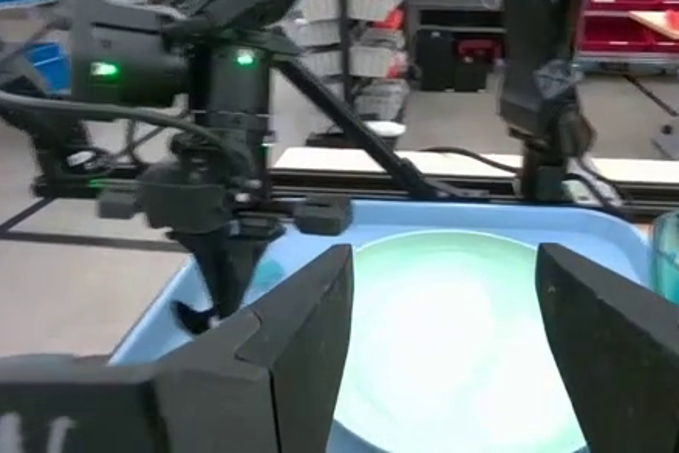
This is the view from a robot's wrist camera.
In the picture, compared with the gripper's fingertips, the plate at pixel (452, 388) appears lower.
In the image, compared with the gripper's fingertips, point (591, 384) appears lower.
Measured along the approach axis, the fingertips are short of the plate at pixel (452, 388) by 7.1 inches.
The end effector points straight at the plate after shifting 1.2 inches right and 8.1 inches down.
